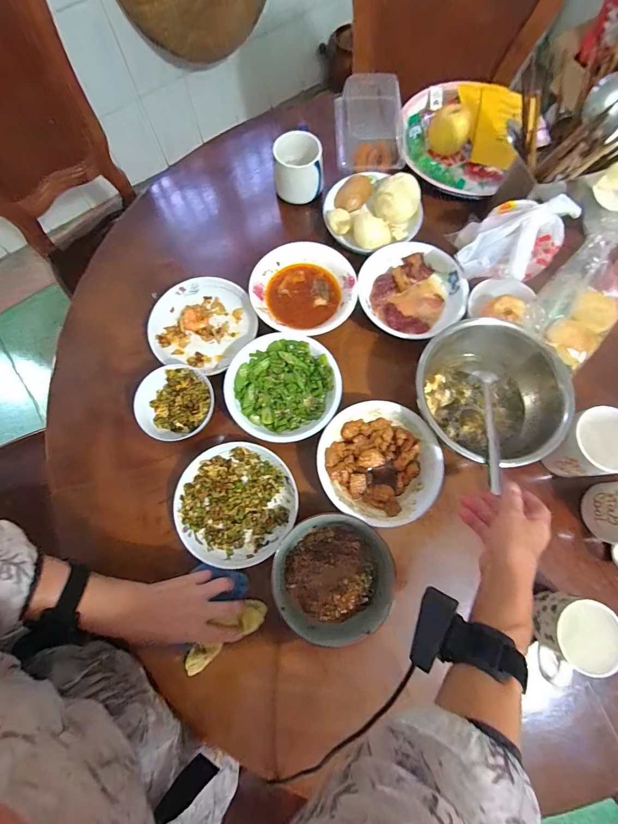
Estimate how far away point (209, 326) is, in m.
0.598
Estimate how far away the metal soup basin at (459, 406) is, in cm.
53.3
